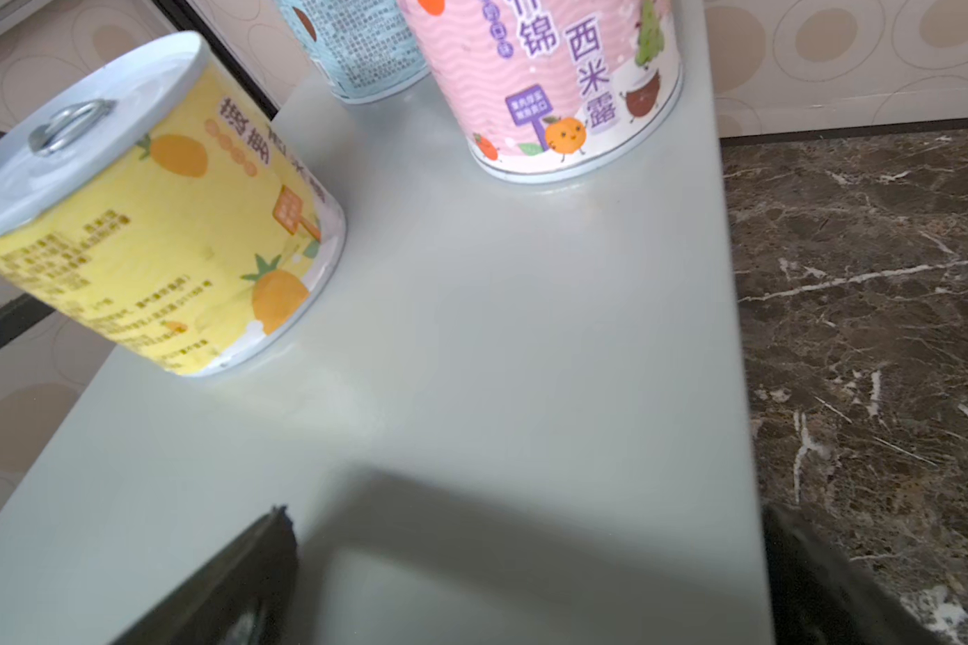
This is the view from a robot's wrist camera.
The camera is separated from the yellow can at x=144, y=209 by 0.108 m.
